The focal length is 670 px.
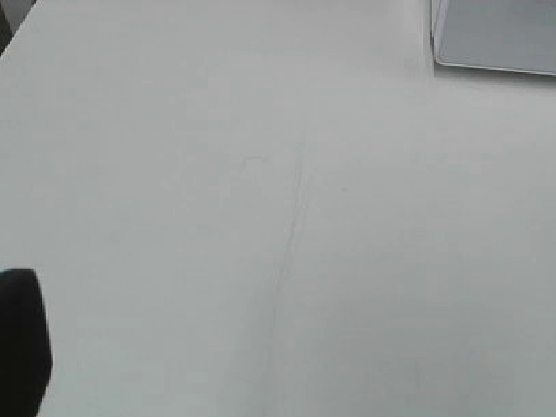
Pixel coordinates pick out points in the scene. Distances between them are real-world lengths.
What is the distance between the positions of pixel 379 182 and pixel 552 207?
0.385 ft

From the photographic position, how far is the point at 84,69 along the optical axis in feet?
1.751

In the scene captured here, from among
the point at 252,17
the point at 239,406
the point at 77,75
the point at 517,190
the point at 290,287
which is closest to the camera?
the point at 239,406

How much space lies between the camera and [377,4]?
0.584m

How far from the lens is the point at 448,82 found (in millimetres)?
523

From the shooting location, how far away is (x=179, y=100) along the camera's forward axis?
1.681 feet

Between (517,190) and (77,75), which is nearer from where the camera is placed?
(517,190)

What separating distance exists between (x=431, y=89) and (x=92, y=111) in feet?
0.850

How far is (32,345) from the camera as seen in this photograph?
0.389ft

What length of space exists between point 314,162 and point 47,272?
0.187 m

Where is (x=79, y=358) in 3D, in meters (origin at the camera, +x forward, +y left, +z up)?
(0.391, 0.109, -0.082)

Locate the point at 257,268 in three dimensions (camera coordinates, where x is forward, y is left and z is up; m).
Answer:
(0.424, 0.012, -0.037)

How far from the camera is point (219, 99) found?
51.3 centimetres

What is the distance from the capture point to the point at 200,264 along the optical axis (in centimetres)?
42.6

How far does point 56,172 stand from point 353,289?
21.7 cm

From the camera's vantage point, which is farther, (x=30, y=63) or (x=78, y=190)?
(x=30, y=63)

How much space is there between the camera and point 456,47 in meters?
0.491

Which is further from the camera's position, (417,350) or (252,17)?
(252,17)

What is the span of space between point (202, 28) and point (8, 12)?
181 mm

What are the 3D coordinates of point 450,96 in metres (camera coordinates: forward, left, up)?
(0.514, -0.134, 0.087)

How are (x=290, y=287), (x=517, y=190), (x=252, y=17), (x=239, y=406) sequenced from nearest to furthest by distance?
1. (x=239, y=406)
2. (x=290, y=287)
3. (x=517, y=190)
4. (x=252, y=17)

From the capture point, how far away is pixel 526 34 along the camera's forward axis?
47.4 centimetres

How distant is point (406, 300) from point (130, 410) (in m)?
0.166
